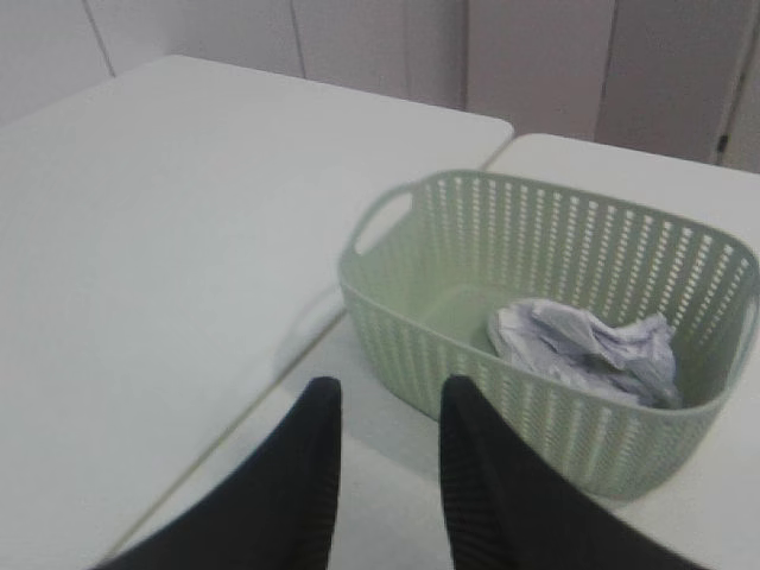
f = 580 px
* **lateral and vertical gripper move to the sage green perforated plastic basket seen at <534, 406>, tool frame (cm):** 7 right / 9 down
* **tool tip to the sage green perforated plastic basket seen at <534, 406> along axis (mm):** 132
